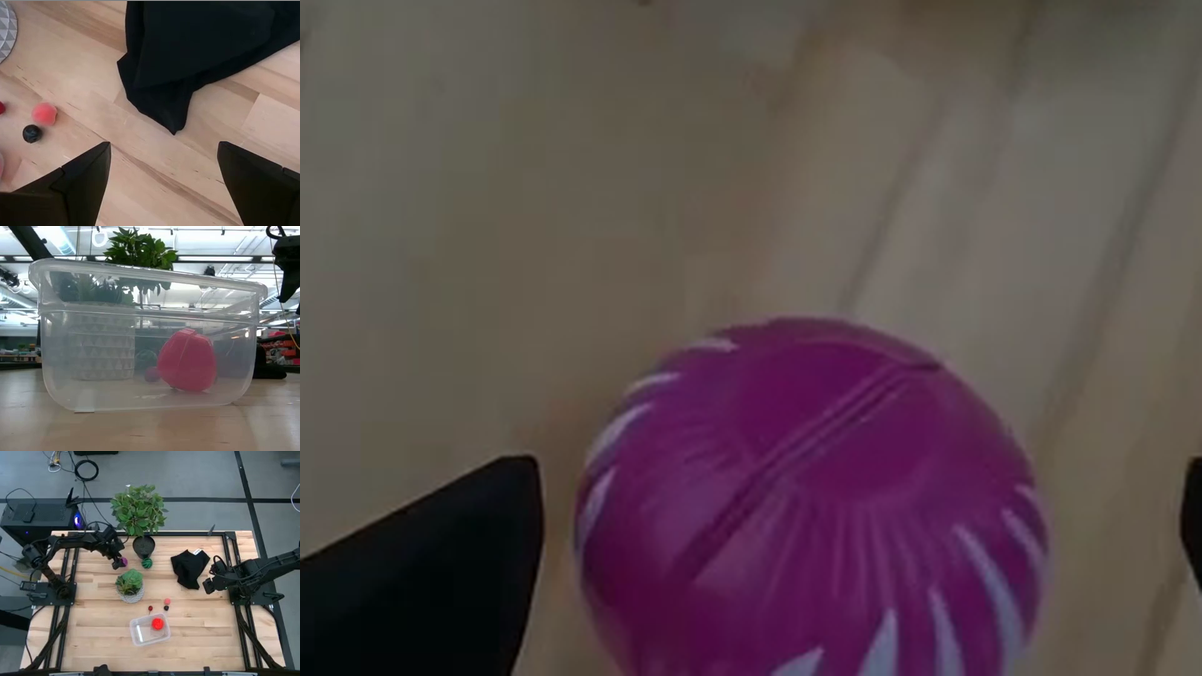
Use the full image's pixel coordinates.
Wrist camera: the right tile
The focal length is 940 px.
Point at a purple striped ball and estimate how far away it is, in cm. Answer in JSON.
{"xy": [813, 538], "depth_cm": 9.5}
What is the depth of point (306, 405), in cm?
12.2
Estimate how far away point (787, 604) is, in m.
0.09
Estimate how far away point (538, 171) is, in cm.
13.5
